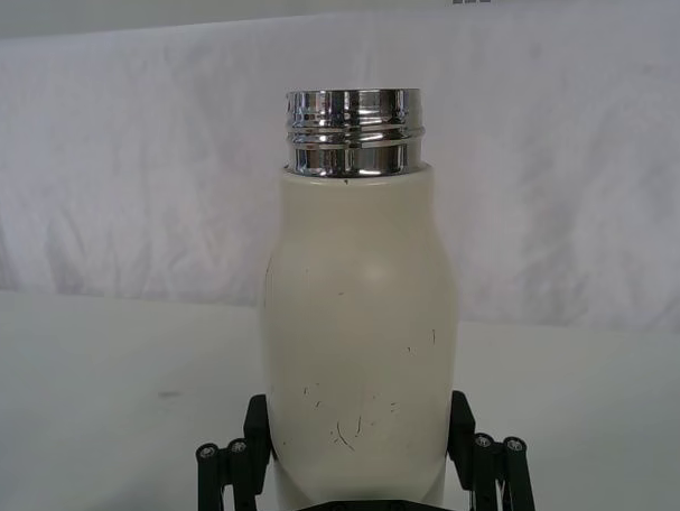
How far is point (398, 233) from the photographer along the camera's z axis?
12.4 cm

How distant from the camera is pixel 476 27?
425 millimetres

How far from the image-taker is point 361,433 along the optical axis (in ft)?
0.447

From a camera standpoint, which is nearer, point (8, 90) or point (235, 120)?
point (235, 120)

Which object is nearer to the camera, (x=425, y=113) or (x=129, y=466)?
(x=129, y=466)

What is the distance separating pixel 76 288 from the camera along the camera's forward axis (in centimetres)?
62.9

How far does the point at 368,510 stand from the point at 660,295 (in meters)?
0.487

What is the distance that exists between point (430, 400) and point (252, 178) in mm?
424

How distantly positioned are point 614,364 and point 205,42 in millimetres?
513

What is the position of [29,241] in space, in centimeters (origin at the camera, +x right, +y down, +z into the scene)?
(-43.7, -2.0, 61.8)

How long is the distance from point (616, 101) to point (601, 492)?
35.1 cm

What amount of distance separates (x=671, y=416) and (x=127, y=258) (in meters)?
0.611

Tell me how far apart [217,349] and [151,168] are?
0.846 feet

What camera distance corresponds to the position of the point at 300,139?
0.123 m

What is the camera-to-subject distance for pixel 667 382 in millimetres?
346

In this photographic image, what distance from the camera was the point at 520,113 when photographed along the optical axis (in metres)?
0.440

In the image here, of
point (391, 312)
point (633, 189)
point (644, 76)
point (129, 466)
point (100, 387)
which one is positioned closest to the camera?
point (391, 312)

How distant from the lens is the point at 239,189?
52.8 centimetres

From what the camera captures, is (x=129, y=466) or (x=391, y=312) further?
(x=129, y=466)

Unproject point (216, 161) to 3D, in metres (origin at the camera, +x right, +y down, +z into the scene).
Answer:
(-0.145, -0.110, 0.523)

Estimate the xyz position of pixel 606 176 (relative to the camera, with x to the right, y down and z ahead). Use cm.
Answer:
(27.0, -8.0, 44.4)

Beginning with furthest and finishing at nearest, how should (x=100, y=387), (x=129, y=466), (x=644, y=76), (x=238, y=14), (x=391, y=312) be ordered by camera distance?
(x=238, y=14) → (x=644, y=76) → (x=100, y=387) → (x=129, y=466) → (x=391, y=312)

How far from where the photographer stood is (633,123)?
425 millimetres
